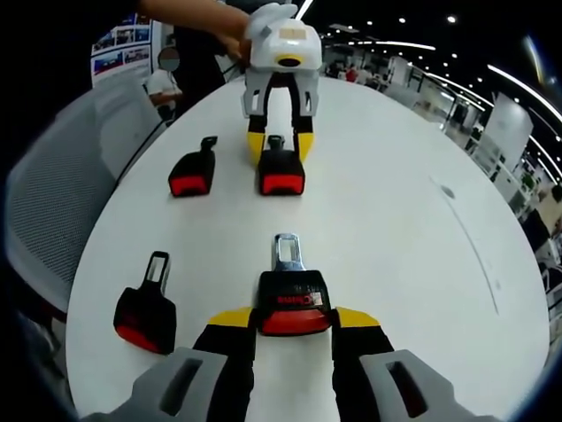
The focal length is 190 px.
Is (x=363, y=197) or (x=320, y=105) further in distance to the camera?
(x=320, y=105)

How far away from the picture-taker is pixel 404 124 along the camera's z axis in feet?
1.801

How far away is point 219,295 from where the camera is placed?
137mm

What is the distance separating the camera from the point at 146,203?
7.87 inches

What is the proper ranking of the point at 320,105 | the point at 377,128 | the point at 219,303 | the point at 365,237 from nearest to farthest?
the point at 219,303 → the point at 365,237 → the point at 377,128 → the point at 320,105

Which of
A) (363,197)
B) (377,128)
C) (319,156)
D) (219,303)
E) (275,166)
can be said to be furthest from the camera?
(377,128)

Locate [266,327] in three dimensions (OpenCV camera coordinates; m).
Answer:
(-0.009, 0.072, 0.101)

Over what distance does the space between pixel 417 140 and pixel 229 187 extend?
57.3 cm

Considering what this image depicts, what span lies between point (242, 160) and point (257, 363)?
25.0cm

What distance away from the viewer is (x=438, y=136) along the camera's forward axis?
588mm

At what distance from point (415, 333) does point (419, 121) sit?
986mm

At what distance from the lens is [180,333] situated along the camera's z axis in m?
0.109

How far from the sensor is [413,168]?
0.310m

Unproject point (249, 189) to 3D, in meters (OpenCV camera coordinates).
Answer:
(-0.039, -0.026, 0.225)

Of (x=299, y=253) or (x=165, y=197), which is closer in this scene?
(x=299, y=253)

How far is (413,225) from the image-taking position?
202mm

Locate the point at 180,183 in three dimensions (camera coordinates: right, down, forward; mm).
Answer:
(-116, -33, 193)

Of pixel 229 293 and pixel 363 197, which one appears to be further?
pixel 363 197

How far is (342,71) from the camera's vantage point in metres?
4.118

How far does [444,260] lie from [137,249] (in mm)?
363

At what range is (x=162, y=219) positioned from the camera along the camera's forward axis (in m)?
0.185

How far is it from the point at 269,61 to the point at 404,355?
0.253 meters

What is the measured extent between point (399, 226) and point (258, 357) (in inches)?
8.20
